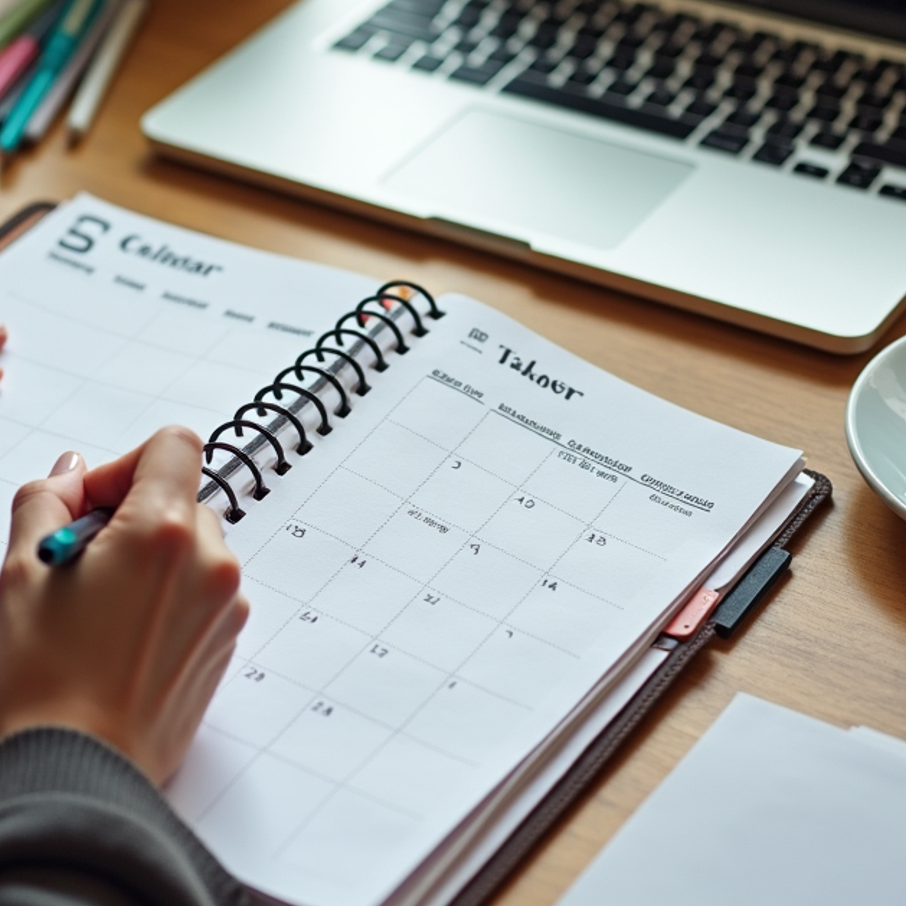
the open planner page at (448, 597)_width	140 mm
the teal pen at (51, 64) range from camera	1057 mm
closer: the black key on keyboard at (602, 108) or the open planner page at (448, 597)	the open planner page
